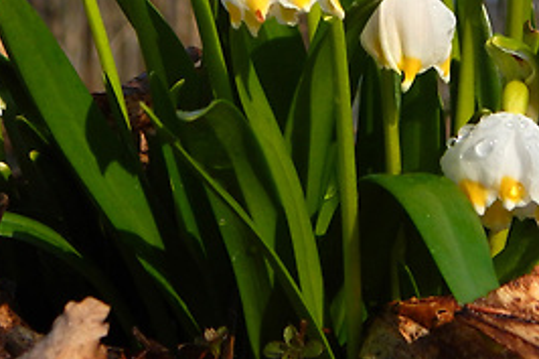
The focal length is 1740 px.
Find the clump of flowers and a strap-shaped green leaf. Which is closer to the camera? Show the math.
Clump of flowers: at (278, 33), depth ~ 36.4 cm
Strap-shaped green leaf: at (444, 230), depth ~ 31.7 cm
Compare the depths: 31.7 < 36.4
Closer: strap-shaped green leaf
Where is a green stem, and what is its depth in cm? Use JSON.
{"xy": [347, 201], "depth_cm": 33.4}
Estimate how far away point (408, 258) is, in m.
0.35
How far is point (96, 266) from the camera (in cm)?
36.6
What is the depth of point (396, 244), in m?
0.34
